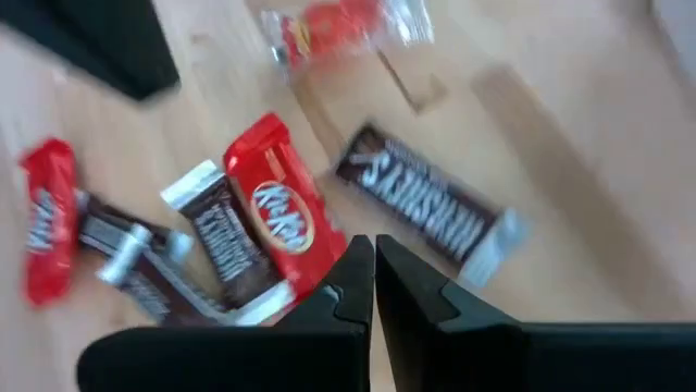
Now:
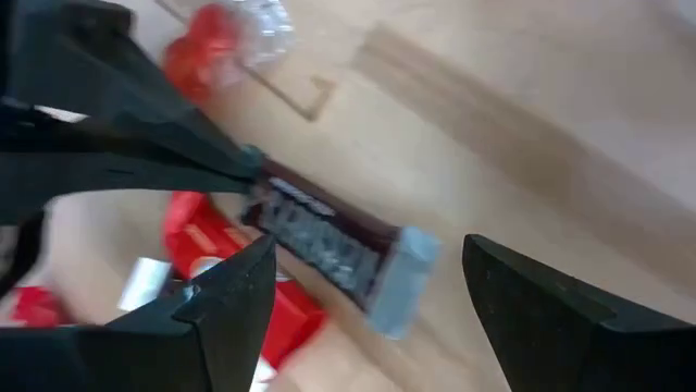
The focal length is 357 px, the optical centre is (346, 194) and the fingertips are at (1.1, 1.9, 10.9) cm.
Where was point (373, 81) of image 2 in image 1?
[486, 108]
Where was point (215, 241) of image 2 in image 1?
[286, 173]
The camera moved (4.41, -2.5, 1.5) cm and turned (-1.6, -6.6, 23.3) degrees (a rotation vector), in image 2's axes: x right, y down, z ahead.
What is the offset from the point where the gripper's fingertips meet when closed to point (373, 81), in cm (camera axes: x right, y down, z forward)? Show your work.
In image 1: (486, 108)
Lens distortion: small
With the camera's turn undone = (486, 108) rotated by (1.6, 6.6, -23.3) degrees = (485, 33)
Parallax in x = 485 − 373 = 112 px
Pixels from centre = 485 − 346 = 139 px
Depth = (focal length × move right − pixels from centre × move ahead) / parallax = (357 × 4.41 − 139 × 1.5) / 112 = (1574.37 − 208.5) / 112 = 1365.87 / 112 = 12.2 cm
Right of the camera = (x − centre x) × depth / focal length = (373 − 346) × 12.2 / 357 = 0.9 cm
Down from the camera = (y − centre y) × depth / focal length = (81 − 194) × 12.2 / 357 = -3.9 cm
From the fingertips = (right, down, depth) − fingertips = (0.9, -3.9, 12.2) − (1.1, 1.9, 10.9) = (-0.2, -5.8, 1.3) cm
Between the fingers? no
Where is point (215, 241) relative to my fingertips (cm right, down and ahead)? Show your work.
In image 1: (286, 173)
Lens distortion: small
With the camera's turn undone = (286, 173) rotated by (1.6, 6.6, -23.3) degrees = (321, 181)
Parallax in x = 321 − 215 = 106 px
Pixels from centre = 321 − 346 = -25 px
Depth = (focal length × move right − pixels from centre × move ahead) / parallax = (357 × 4.41 − (-25) × 1.5) / 106 = (1574.37 − (-37.5)) / 106 = 1611.87 / 106 = 15.2 cm
Right of the camera = (x − centre x) × depth / focal length = (215 − 346) × 15.2 / 357 = -5.6 cm
Down from the camera = (y − centre y) × depth / focal length = (241 − 194) × 15.2 / 357 = 2.0 cm
From the fingertips = (right, down, depth) − fingertips = (-5.6, 2.0, 15.2) − (1.1, 1.9, 10.9) = (-6.7, 0.1, 4.3) cm
Between the fingers? no
